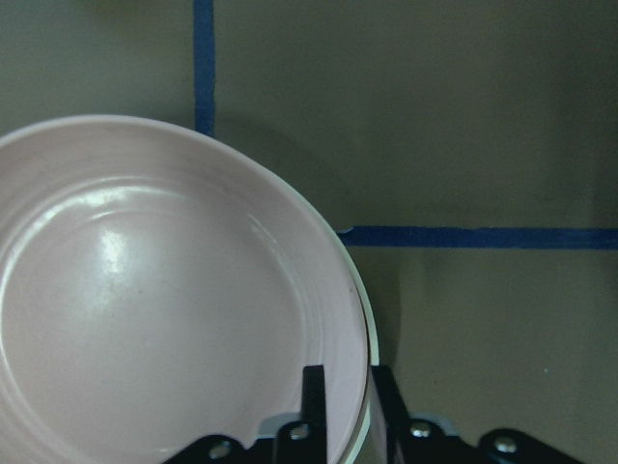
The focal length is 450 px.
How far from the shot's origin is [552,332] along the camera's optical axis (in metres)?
0.239

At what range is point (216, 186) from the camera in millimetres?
207

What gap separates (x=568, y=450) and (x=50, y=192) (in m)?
0.302

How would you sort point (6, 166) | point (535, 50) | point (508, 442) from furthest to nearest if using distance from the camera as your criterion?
point (535, 50)
point (6, 166)
point (508, 442)

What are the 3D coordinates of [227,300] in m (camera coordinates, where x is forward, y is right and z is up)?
(0.225, -0.043, -0.035)

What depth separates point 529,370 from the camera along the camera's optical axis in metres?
0.242

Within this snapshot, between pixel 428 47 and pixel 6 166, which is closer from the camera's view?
pixel 6 166

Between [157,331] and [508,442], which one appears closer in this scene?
[508,442]

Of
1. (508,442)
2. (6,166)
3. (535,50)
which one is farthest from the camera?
(535,50)

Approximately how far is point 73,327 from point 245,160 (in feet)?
0.408

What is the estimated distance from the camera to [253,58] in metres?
0.225

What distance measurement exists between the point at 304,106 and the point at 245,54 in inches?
1.54

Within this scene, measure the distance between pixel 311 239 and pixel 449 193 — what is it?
0.260ft

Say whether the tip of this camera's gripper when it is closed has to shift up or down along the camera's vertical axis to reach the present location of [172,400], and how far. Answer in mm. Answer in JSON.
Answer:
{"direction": "down", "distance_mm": 30}

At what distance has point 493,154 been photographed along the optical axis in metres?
0.227

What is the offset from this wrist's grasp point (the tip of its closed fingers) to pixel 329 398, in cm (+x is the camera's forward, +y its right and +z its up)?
(5.1, -0.4, -2.1)

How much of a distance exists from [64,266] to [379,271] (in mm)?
159

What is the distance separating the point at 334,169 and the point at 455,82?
7.4cm

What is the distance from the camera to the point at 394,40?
22.1cm

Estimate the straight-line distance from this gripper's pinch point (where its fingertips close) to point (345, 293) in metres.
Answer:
0.054

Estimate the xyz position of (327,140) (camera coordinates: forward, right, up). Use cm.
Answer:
(22.9, 0.7, 4.6)

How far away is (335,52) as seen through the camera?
0.732 feet

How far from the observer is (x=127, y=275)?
8.76 inches

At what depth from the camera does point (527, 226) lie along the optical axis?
0.232 m

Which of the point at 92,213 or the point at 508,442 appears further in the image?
the point at 92,213

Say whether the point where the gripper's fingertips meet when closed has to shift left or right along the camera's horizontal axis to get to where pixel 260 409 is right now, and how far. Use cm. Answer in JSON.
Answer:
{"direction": "left", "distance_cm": 3.9}

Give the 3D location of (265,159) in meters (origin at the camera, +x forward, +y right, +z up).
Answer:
(0.231, -0.025, 0.037)
